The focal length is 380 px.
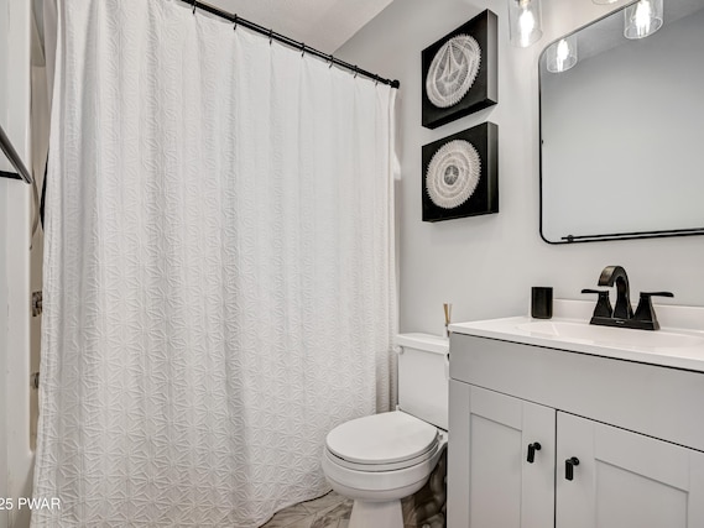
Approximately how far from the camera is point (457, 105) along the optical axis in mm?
1751

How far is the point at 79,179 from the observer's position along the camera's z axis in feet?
4.35

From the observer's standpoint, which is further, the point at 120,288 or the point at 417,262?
the point at 417,262

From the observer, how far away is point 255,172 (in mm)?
1656

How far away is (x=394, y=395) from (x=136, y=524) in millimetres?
1255

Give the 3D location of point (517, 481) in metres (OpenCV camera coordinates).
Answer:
(0.44, 0.58, 0.99)

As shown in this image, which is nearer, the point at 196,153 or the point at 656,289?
the point at 656,289

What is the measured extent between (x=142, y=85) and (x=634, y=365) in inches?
68.7

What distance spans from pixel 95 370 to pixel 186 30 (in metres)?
1.30

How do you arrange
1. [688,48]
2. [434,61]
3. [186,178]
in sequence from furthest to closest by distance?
[434,61] → [186,178] → [688,48]

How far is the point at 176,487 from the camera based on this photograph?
1.45 metres

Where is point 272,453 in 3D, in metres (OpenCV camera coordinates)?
(-0.34, 0.82, 1.65)

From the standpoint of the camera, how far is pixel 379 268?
2.01m

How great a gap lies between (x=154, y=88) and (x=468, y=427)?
161 cm

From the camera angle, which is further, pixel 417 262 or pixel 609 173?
pixel 417 262

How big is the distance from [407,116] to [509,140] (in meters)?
0.71

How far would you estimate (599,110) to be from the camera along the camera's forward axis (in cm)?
131

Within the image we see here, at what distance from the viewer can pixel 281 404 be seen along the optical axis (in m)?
1.69

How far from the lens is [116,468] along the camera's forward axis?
4.39ft

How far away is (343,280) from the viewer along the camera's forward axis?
6.22 feet

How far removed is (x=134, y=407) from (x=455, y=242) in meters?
1.48

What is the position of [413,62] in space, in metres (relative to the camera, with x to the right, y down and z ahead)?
(0.34, -1.11, 2.08)

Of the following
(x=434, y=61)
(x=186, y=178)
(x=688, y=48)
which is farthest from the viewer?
(x=434, y=61)
